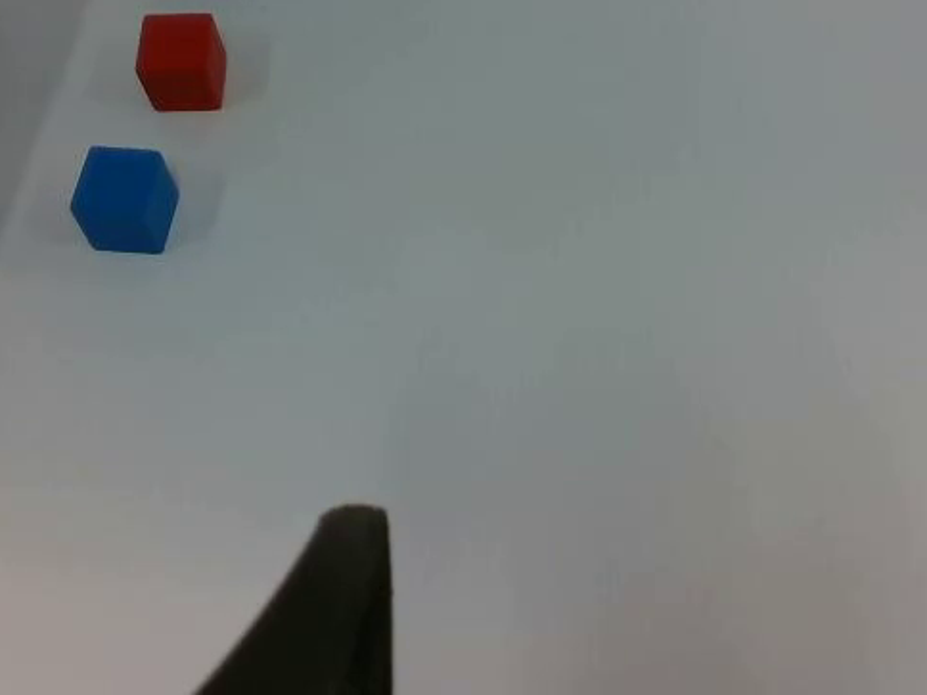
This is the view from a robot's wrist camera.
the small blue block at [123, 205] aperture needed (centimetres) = 4.1
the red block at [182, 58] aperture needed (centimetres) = 3.6
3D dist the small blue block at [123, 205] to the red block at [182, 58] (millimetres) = 74
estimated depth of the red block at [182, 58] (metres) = 0.478
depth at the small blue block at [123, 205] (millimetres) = 441
